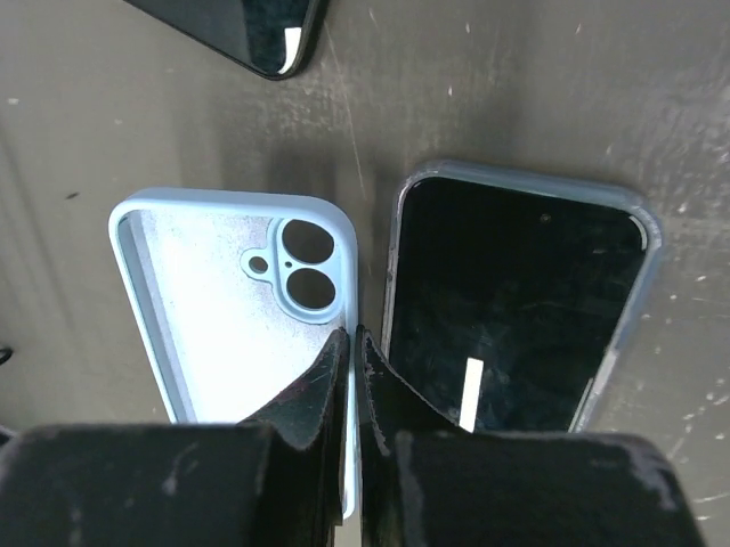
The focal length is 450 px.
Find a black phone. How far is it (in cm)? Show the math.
Position in the image: (520, 270)
Edges: (388, 285), (630, 321)
Apparent span = sqrt((630 - 388)**2 + (321 - 285)**2) = 245 px
Actual span ~ 7.6 cm
Distance = focal length * actual span / apparent span = 450 * 7.6 / 245 = 14.0 cm
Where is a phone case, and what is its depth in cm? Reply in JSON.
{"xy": [229, 339], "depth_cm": 16.2}
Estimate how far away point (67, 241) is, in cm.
23.5
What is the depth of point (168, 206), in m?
0.13
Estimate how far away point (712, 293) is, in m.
0.13
